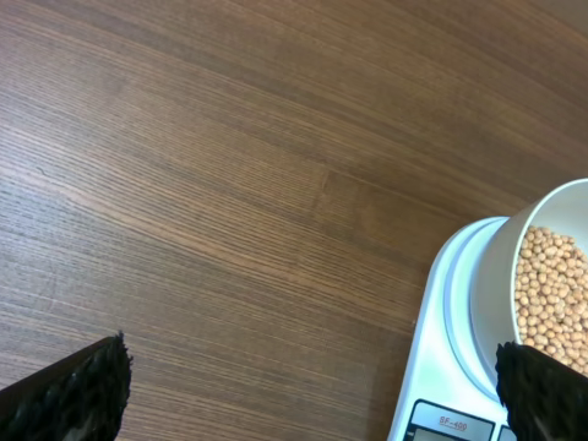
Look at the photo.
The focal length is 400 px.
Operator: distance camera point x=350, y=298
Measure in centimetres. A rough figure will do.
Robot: Roughly 30 centimetres from the viewpoint.
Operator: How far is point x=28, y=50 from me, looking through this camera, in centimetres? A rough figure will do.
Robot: 29 centimetres, roughly.
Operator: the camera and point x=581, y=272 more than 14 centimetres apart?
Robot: yes
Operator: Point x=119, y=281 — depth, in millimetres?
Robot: Point x=119, y=281 sits about 266 millimetres away.
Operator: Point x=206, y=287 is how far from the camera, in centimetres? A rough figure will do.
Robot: 28 centimetres.
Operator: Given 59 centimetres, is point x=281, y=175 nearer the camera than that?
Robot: yes
